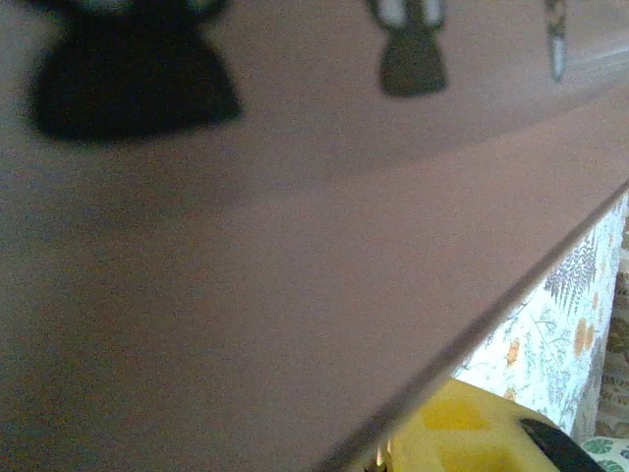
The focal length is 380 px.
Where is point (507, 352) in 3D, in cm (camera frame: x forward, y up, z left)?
(25.6, -7.8, -12.8)

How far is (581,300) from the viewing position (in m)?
0.374

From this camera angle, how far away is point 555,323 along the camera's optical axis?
0.323m

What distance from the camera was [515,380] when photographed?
0.271m

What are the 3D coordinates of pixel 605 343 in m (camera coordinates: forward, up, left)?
(0.472, -0.133, -0.359)

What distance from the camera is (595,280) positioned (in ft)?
1.322

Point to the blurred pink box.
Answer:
(246,246)

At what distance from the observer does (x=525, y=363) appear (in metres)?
0.282

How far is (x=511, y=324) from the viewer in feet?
0.844

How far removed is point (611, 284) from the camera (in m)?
0.462

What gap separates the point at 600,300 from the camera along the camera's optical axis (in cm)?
43.0
